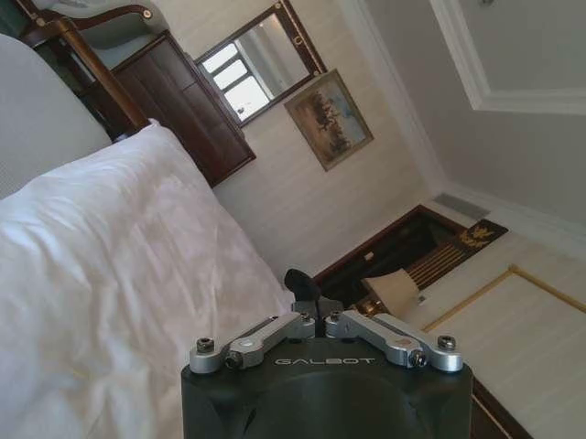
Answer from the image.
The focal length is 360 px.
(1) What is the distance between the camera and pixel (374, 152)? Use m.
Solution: Approximately 3.79 metres.
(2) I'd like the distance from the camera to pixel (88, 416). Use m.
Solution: That's 0.30 metres.
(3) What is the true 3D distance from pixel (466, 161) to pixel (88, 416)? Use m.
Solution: Approximately 3.67 metres.
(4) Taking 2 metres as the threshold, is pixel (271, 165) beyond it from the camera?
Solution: Yes.
